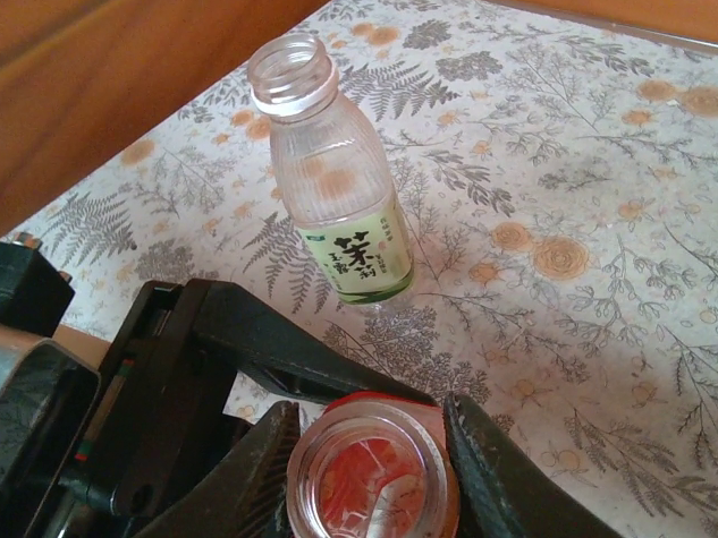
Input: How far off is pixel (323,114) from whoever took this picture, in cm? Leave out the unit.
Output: 20.2
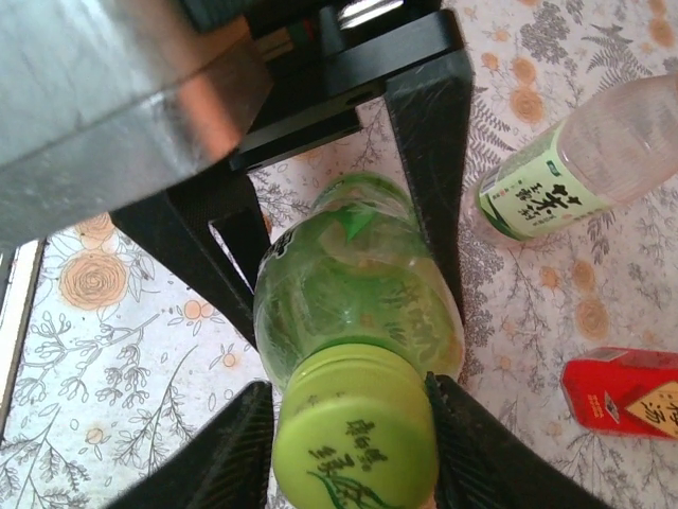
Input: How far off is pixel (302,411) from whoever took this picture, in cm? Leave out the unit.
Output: 7.7
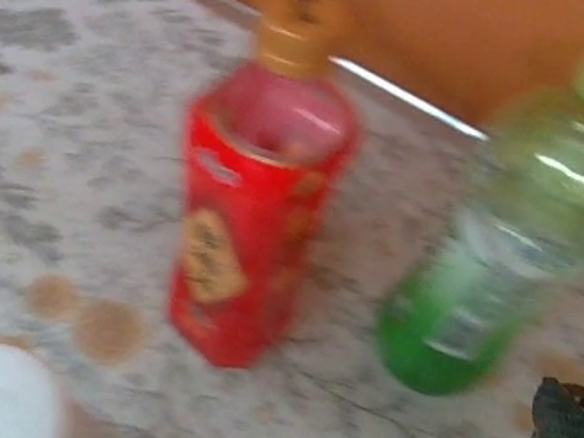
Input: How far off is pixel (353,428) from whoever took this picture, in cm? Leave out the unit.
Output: 37.9
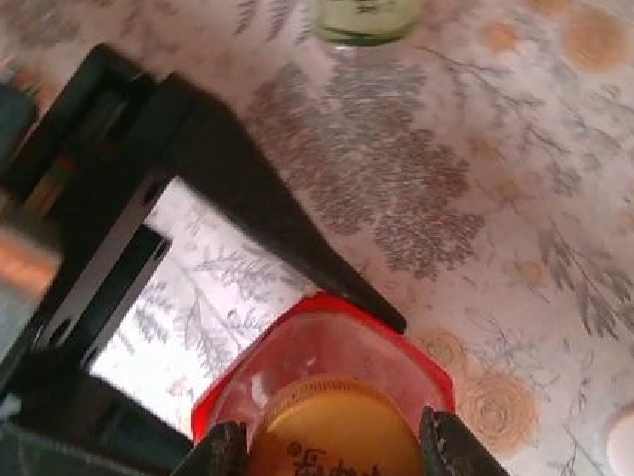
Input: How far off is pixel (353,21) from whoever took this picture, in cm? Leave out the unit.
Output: 28.4
